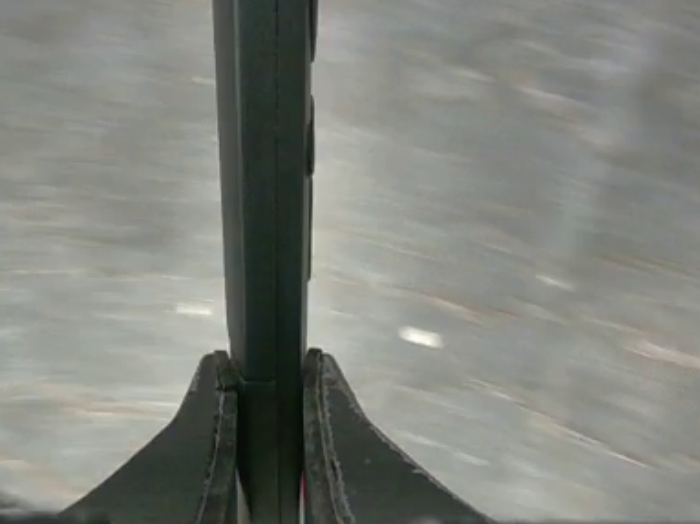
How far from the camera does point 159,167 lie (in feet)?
1.117

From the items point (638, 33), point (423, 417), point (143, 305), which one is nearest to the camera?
point (638, 33)

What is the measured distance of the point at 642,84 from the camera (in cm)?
29.1

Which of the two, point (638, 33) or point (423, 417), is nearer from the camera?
point (638, 33)

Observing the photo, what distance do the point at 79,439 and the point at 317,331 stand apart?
5.05 inches

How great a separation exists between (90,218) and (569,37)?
21.3cm

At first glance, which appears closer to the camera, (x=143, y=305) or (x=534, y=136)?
(x=534, y=136)

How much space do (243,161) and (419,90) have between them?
21.6 cm

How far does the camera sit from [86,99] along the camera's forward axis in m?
0.349

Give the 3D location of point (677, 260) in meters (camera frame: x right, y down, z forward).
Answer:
(0.116, 0.000, 0.290)

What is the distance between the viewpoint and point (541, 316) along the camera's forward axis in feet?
0.993

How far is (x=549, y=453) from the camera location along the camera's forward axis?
0.304 meters

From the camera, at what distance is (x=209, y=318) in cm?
33.7

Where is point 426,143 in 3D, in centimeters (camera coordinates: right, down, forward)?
(2.9, -4.6, 31.1)

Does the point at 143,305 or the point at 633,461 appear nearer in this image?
the point at 633,461

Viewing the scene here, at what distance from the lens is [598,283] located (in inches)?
11.71

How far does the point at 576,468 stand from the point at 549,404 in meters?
0.026

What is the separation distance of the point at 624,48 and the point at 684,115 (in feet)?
0.105

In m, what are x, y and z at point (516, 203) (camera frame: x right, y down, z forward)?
(0.062, -0.022, 0.304)

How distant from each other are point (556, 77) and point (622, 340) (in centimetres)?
9.9

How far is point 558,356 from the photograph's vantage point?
0.302m

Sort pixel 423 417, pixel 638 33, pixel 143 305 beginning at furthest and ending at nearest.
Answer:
pixel 143 305, pixel 423 417, pixel 638 33

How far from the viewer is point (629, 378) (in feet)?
0.970
